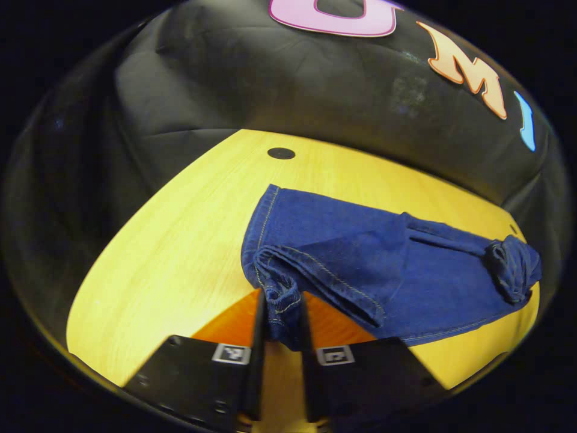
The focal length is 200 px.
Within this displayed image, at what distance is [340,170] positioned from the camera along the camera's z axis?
1.022ft

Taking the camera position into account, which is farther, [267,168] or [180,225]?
[267,168]

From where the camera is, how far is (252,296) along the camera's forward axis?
0.12 m

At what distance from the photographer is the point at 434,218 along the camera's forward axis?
0.828ft

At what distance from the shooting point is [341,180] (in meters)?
0.29

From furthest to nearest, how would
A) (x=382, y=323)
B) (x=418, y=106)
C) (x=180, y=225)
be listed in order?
(x=418, y=106) → (x=180, y=225) → (x=382, y=323)

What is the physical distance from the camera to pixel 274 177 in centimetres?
26.6

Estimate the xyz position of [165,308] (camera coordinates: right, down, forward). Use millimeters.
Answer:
(-94, 80, 108)

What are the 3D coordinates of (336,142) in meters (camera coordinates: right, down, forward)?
(0.110, -0.192, 0.403)

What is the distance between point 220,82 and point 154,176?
1.176 ft

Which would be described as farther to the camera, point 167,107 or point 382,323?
point 167,107

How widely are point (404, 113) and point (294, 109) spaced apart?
0.797 ft

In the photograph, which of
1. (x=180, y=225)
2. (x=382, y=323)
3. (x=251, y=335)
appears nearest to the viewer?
(x=251, y=335)

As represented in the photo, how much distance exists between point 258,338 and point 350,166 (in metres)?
0.33

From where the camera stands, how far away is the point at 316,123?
1.230ft

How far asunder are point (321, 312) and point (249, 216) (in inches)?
5.18

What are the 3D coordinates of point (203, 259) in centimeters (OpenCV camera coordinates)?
(-7.3, 4.2, 15.0)

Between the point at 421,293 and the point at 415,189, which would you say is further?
the point at 415,189

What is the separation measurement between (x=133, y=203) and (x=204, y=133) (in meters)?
0.34

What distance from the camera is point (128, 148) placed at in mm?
380

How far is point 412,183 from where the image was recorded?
0.33m

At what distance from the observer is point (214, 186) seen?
23.1cm

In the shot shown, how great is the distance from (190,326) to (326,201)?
0.665ft
